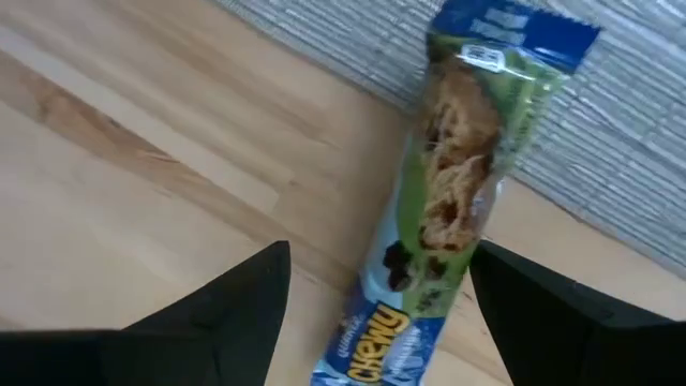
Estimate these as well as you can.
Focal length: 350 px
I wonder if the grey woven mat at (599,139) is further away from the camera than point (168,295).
no

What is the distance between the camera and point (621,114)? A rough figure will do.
107 millimetres

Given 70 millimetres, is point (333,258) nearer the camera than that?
no

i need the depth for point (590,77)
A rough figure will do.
105 millimetres

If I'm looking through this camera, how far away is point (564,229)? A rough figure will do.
119 millimetres

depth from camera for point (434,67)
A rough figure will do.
94 millimetres

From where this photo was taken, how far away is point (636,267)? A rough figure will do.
120 millimetres

